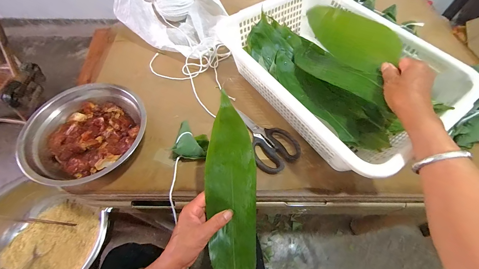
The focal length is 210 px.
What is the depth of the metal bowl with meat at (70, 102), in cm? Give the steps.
Edge pixels: (17, 137), (143, 136)
True size ≈ 24.1 cm
Size in the image = √((143 - 17)² + (137 - 136)²) = 126 px
Depth = focal length × true size / size in the image = 210 × 24.1 / 126 = 40.2 cm
